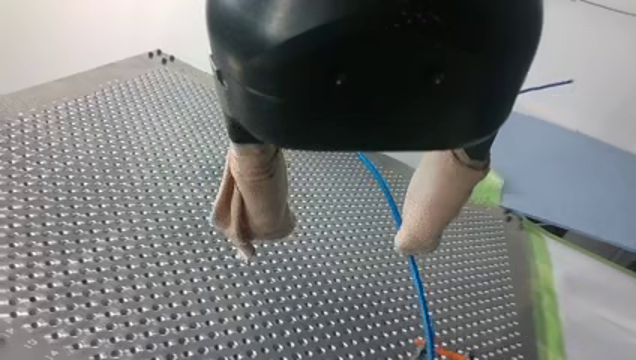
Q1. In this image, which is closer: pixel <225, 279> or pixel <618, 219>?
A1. Pixel <225, 279>.

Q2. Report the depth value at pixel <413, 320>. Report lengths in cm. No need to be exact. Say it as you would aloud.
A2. Fifty-four centimetres.

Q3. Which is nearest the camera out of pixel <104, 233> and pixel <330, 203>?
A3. Pixel <104, 233>.

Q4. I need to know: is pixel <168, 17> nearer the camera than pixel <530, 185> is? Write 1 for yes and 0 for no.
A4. 0

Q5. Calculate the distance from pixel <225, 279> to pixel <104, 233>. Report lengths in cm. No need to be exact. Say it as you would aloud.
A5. Fourteen centimetres.

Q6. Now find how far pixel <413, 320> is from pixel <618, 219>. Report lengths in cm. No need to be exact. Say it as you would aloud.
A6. Sixty-four centimetres.

